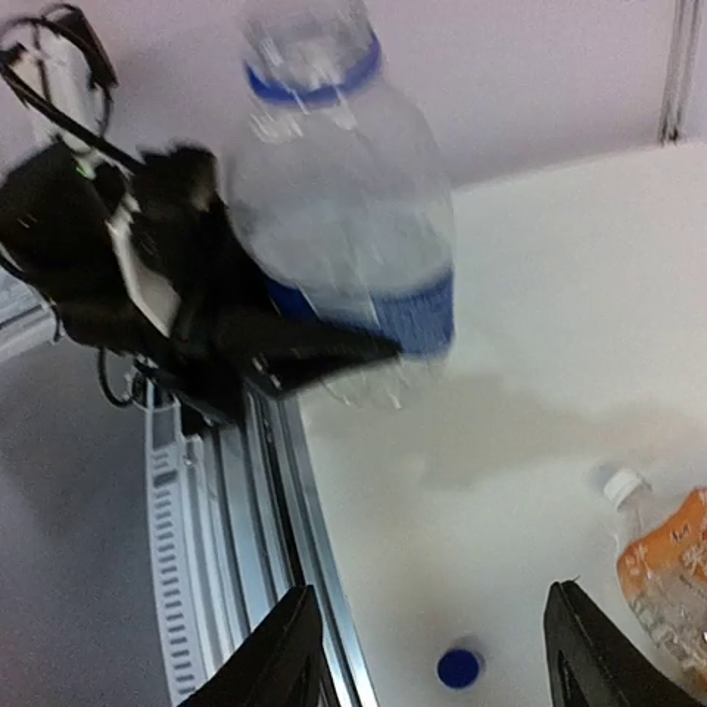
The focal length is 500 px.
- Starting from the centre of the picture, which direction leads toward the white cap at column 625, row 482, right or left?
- Right.
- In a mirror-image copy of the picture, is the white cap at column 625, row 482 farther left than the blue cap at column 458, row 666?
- Yes.
